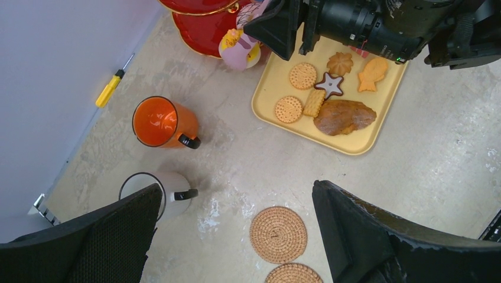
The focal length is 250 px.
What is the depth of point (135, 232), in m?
0.11
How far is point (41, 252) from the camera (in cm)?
6.2
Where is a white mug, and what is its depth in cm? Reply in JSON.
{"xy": [178, 194], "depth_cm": 40.4}
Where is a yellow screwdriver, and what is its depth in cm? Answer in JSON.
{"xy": [107, 92], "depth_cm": 55.7}
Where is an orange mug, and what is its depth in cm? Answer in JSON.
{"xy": [164, 121], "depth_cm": 48.1}
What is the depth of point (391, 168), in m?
0.41
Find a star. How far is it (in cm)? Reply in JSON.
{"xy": [329, 84], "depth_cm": 43.8}
